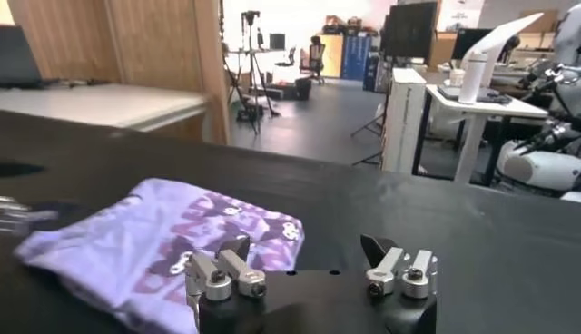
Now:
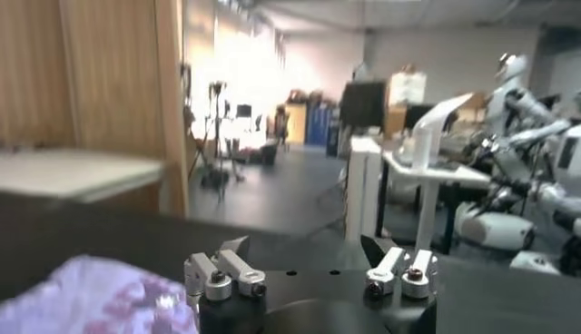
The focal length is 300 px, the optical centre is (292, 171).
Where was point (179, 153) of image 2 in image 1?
[218, 87]
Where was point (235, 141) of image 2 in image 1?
[269, 74]
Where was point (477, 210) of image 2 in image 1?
[526, 148]
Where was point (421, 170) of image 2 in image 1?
[469, 103]
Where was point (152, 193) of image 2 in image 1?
[195, 126]
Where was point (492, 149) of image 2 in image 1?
[555, 80]
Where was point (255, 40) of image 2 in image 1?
out of view
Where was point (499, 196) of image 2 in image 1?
[555, 132]
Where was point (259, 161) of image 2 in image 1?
[293, 95]
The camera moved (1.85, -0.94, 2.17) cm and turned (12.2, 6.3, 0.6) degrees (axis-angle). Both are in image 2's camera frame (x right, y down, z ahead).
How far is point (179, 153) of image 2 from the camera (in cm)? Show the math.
Same point in image 1: (218, 87)
Lens distortion: small
Without the rotation = (218, 87) rotated by (-12.2, -6.3, -0.6) degrees = (185, 152)
Shift in x = 185 - 179 = 6 px, too small to triangulate
Estimated depth: about 122.0 cm
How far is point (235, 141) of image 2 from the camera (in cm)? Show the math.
Same point in image 1: (269, 74)
Lens distortion: small
Without the rotation = (269, 74) rotated by (-12.2, -6.3, -0.6) degrees = (236, 141)
Shift in x = 236 - 235 = 1 px, too small to triangulate
Estimated depth: about 557.4 cm
